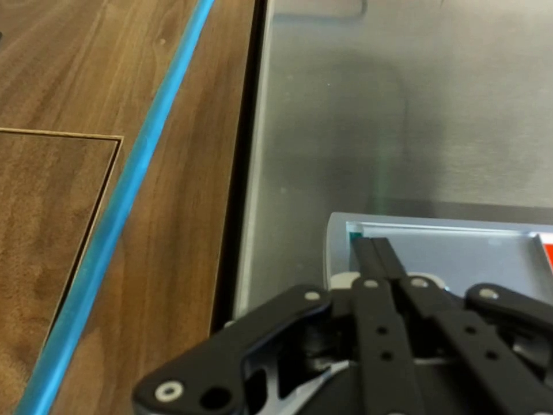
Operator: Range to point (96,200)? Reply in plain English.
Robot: The depth of point (96,200) is 21.9 cm.
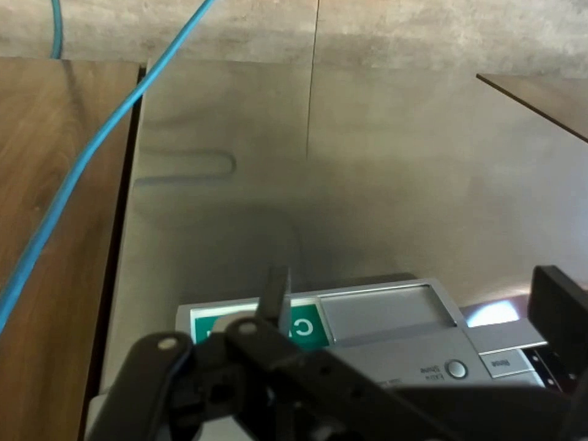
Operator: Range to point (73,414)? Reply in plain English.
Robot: The depth of point (73,414) is 24.1 cm.
